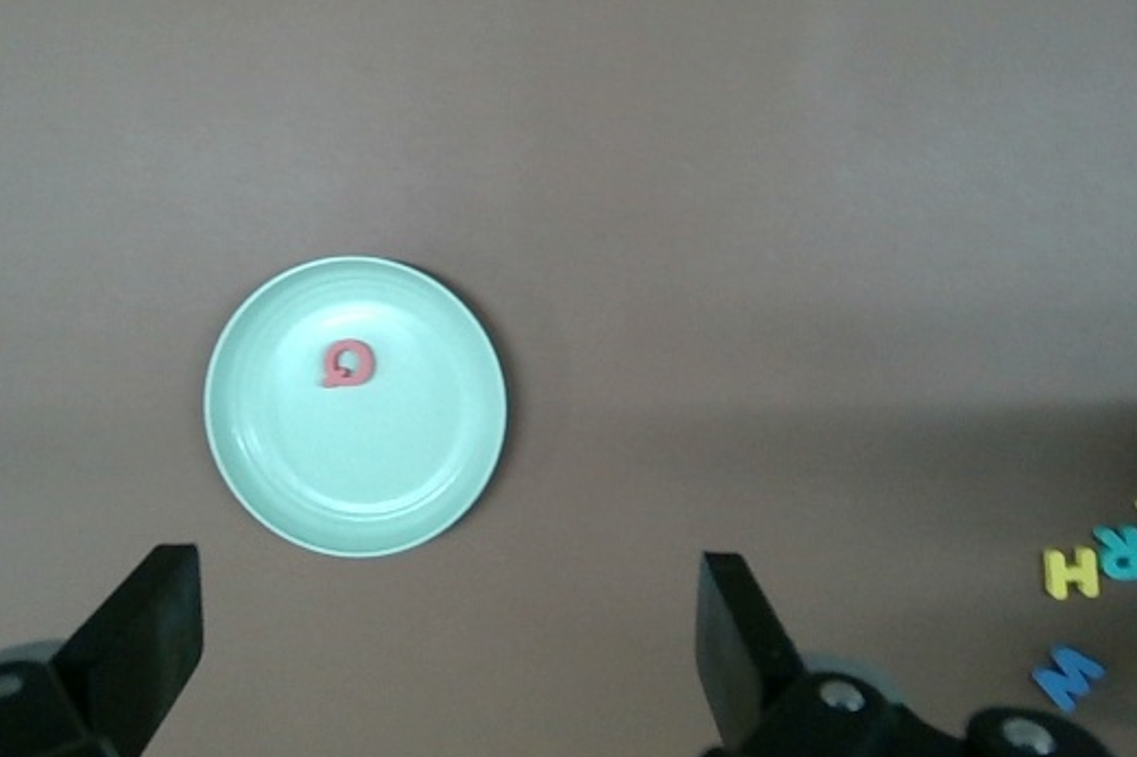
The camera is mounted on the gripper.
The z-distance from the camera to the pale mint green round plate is 0.570 m.
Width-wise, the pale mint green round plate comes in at 0.199 m.
